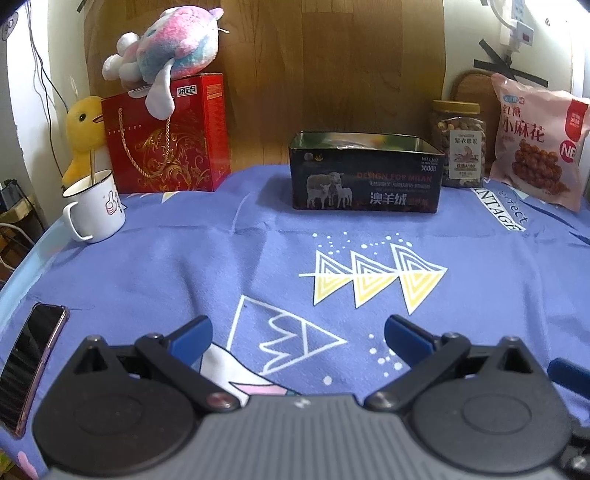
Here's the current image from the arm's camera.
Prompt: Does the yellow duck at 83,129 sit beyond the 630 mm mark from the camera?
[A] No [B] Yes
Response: A

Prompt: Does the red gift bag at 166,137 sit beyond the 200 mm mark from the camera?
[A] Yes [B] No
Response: A

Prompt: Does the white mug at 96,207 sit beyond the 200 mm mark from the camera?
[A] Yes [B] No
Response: A

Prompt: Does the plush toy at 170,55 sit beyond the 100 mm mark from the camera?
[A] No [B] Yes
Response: B

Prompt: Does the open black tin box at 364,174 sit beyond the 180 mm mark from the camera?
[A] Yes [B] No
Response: A

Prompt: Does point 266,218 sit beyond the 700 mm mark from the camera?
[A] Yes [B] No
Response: B

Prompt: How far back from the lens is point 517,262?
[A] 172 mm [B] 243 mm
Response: B

